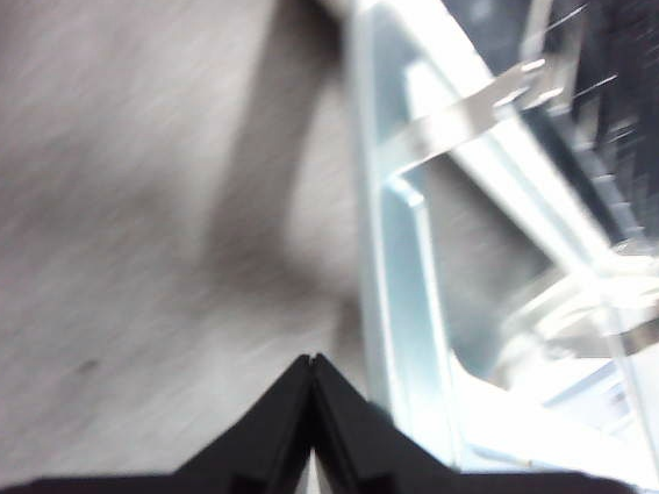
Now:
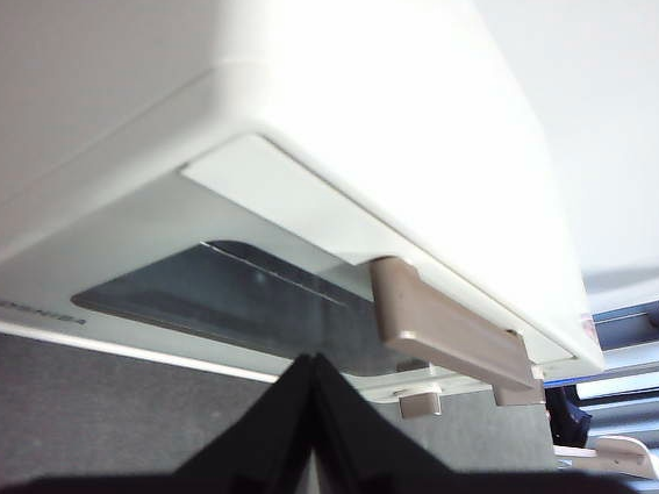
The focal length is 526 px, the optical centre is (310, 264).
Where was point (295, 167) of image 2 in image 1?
out of view
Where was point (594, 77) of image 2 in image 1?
out of view
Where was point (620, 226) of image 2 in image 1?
out of view
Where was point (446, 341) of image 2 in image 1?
out of view
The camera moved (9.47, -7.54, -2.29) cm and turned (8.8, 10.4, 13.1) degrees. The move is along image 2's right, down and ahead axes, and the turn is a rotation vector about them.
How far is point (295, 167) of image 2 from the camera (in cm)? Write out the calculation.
In image 1: out of view, so can't triangulate
Depth ≈ 12.6 cm
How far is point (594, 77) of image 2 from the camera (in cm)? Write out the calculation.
In image 1: out of view, so can't triangulate
Depth ≈ 54.0 cm
